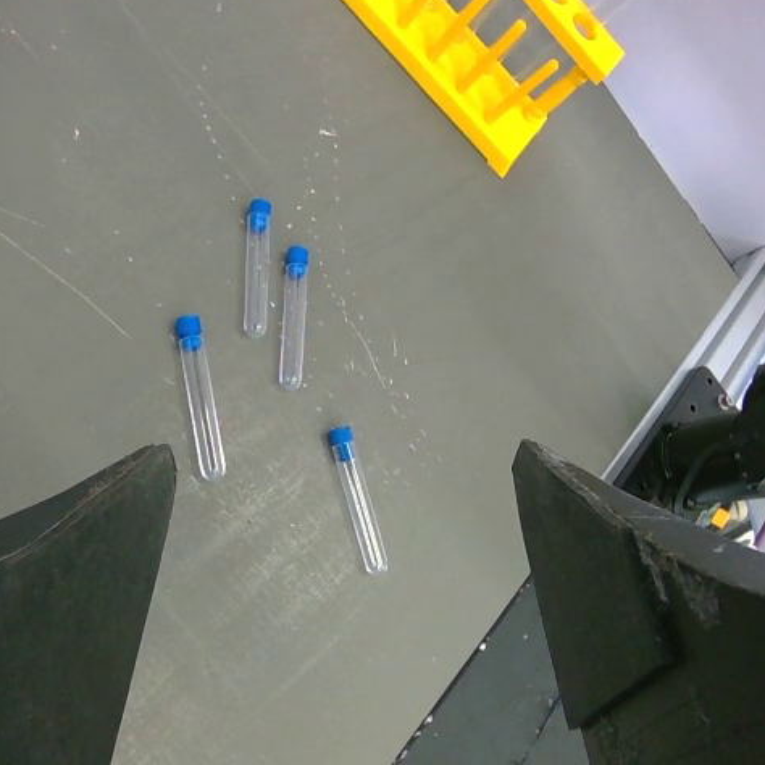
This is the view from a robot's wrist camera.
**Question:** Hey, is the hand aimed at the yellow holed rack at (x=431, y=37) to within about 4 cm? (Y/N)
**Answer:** N.

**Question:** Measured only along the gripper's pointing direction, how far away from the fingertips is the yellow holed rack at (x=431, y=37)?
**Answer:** 42.8 cm.

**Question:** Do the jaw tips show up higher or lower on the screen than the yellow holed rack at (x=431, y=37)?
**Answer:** Lower.

